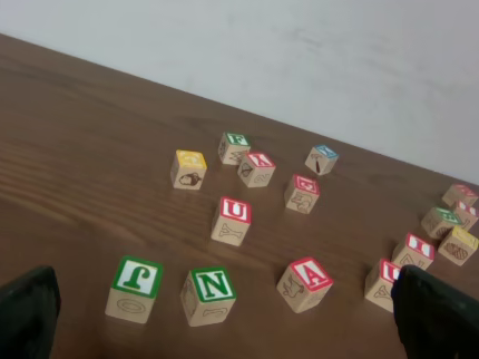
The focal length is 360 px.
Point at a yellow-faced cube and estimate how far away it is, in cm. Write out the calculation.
Position in the image: (189, 167)
Edges: (186, 189), (191, 151)
Span in pixels = √((191 − 186)² + (189 − 151)²) = 38 px
Real span ≈ 4.1 cm
Depth = focal length × real span ÷ span in pixels = 360 × 4.1 ÷ 38 = 38.8 cm
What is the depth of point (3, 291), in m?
0.076
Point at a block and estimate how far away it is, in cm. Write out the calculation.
Position in the image: (137, 280)
Edges: (126, 319), (142, 260)
Span in pixels = √((142 − 126)² + (319 − 260)²) = 61 px
Real span ≈ 4.1 cm
Depth = focal length × real span ÷ span in pixels = 360 × 4.1 ÷ 61 = 24.2 cm
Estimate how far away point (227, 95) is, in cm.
61.6
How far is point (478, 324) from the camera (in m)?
0.064
